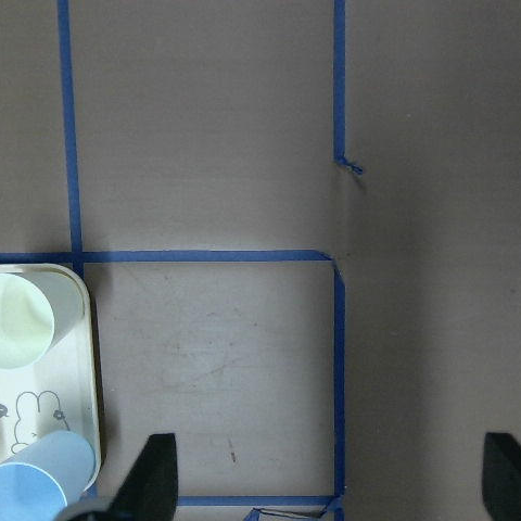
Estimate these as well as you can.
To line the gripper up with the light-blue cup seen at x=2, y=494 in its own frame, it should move 26.2 cm left and 16.7 cm down.
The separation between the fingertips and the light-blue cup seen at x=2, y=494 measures 39.8 cm.
